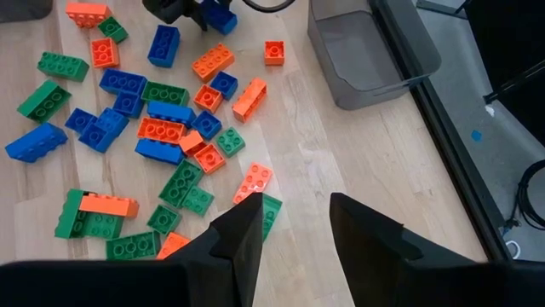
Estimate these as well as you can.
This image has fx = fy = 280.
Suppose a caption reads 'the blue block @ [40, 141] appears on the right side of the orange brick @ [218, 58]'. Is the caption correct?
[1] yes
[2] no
2
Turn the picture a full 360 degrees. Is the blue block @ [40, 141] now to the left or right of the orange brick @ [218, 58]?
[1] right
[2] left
2
